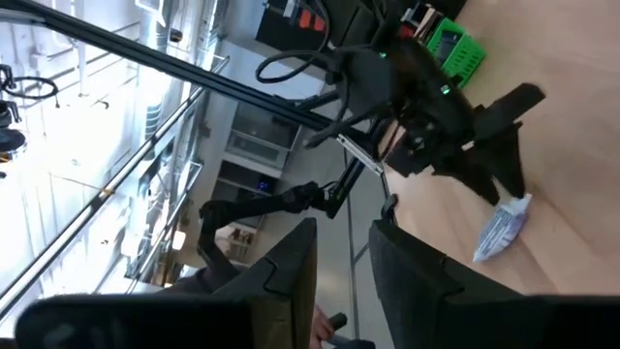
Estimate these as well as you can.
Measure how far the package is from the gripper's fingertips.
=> about 30.3 centimetres
